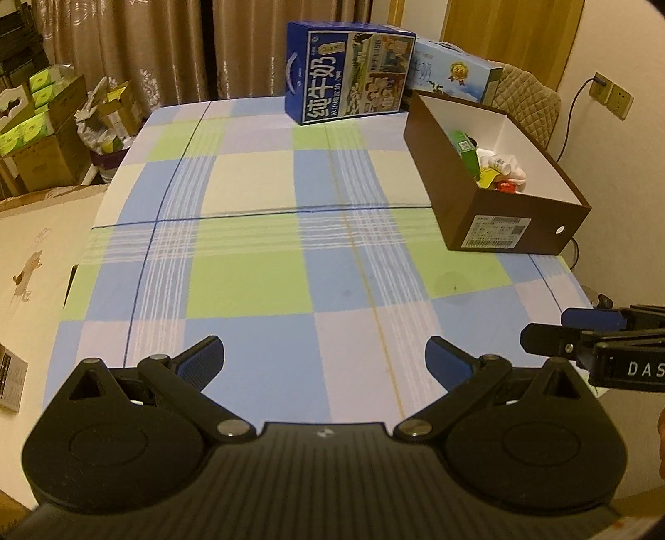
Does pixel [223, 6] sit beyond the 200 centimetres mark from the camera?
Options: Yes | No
No
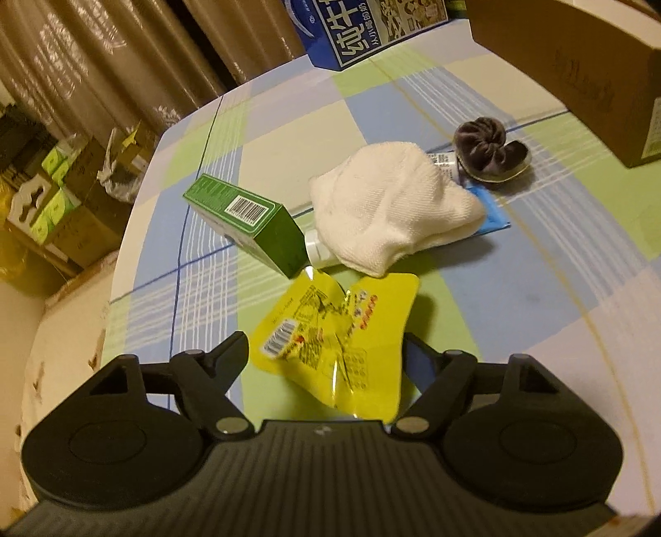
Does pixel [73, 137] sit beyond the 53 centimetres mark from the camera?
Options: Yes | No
Yes
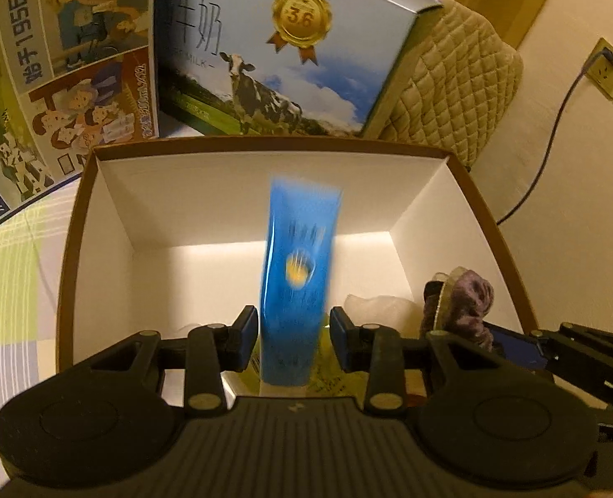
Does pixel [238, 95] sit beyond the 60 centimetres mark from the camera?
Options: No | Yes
No
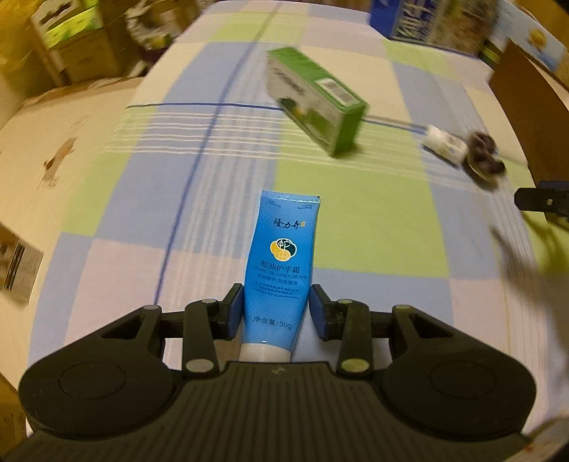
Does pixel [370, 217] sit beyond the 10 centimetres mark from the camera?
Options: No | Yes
Yes
